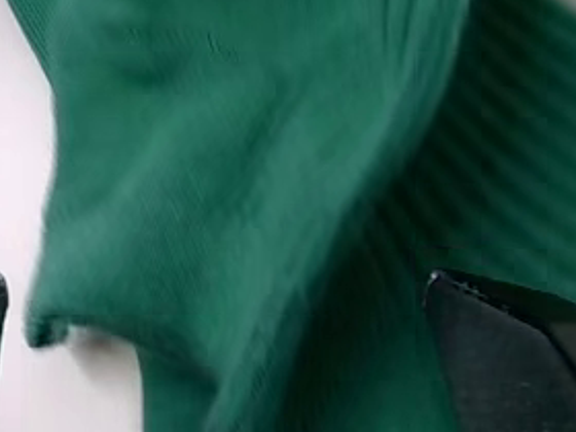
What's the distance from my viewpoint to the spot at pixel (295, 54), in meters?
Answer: 0.126 m.
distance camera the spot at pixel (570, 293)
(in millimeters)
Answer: Roughly 103 mm.
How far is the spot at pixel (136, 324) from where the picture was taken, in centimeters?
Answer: I'd estimate 12.2 cm.
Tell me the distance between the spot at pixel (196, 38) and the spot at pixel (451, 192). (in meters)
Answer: Straight line: 0.056 m.
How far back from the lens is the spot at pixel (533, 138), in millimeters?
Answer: Approximately 109 mm.
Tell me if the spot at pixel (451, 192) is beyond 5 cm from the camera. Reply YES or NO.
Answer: YES
